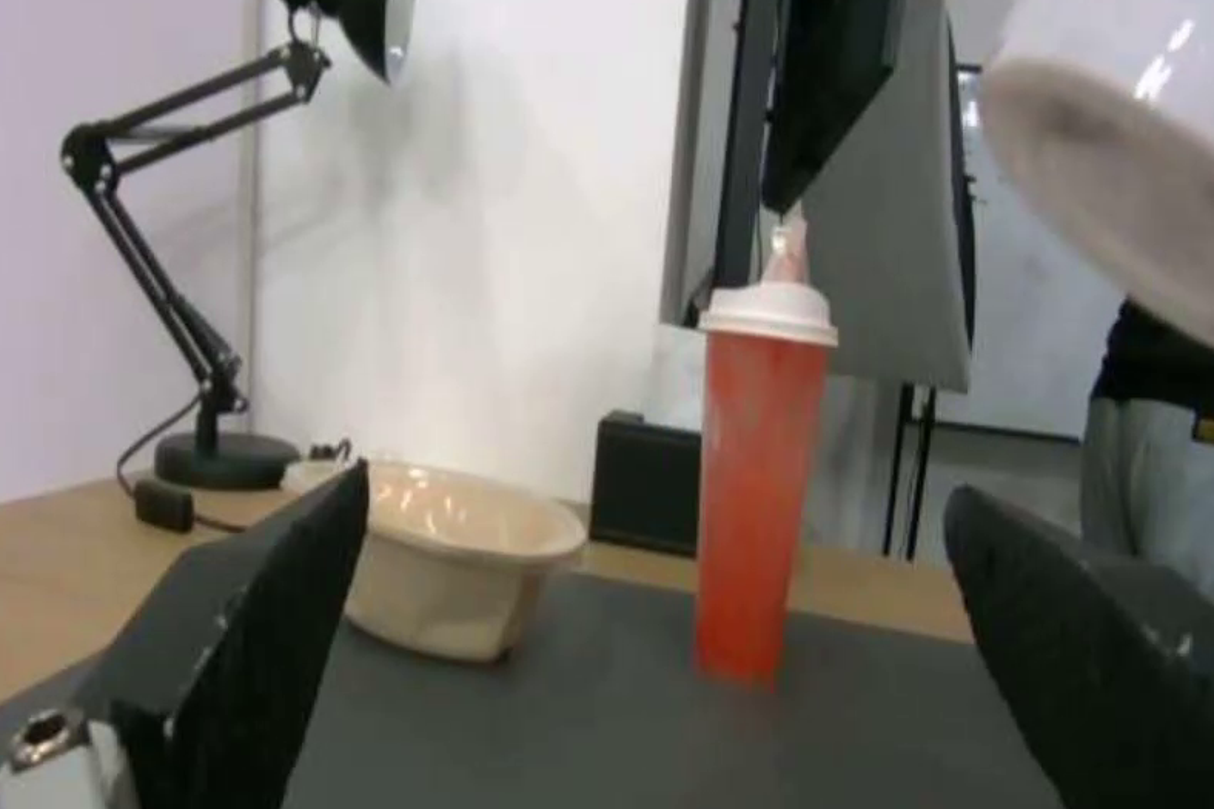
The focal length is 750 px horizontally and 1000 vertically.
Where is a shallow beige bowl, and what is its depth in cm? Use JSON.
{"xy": [461, 549], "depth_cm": 41.7}
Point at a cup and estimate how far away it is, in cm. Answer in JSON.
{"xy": [769, 333], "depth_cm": 43.7}
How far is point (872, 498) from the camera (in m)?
2.90
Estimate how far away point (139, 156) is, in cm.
77.5
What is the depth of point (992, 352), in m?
2.60
